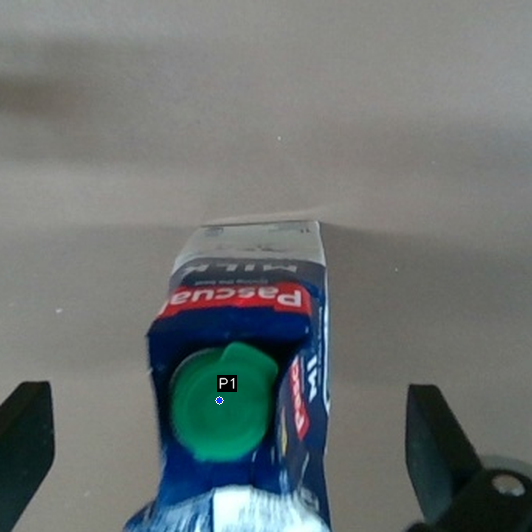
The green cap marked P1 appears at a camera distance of 7 inches.
